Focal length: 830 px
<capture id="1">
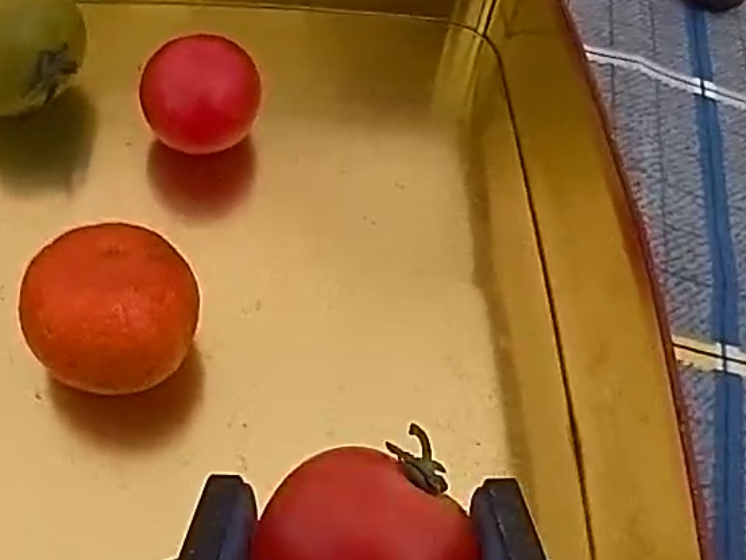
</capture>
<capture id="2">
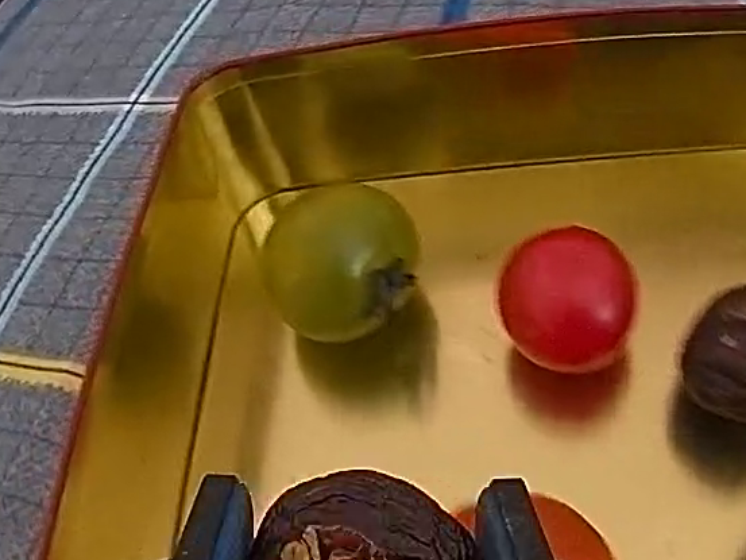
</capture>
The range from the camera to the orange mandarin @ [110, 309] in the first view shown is 15 cm.
